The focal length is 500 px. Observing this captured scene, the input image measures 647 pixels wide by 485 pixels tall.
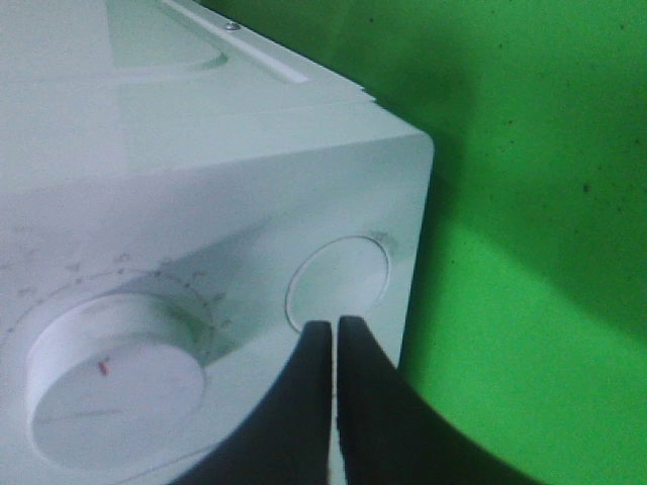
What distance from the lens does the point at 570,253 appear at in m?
0.124

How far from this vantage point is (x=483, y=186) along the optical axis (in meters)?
0.146

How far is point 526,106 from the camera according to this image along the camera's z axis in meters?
0.130

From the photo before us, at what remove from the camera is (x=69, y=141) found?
115 mm

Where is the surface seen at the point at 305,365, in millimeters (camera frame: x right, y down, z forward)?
(-3, 26, 93)

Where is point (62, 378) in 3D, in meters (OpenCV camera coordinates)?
(-0.051, 0.030, 0.100)

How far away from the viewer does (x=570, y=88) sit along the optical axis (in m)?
0.119

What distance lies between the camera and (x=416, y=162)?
0.448 ft

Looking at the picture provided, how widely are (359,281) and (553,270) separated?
5.1cm

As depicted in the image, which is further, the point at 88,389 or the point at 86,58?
the point at 86,58

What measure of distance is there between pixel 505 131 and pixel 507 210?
21 mm

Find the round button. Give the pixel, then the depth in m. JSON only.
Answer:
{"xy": [339, 283], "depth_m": 0.141}

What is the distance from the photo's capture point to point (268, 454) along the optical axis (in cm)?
6.5

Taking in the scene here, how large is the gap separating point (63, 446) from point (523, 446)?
0.122 m

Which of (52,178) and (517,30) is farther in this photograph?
(517,30)

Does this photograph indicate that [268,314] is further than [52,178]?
Yes

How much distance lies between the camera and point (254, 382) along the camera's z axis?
0.478 ft
